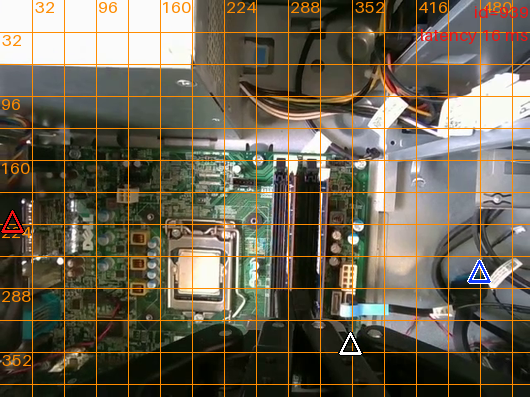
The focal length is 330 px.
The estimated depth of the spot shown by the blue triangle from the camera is 246 millimeters.
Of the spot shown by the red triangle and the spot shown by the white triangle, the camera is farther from the spot shown by the red triangle.
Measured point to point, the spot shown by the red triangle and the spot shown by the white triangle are 190 millimeters apart.
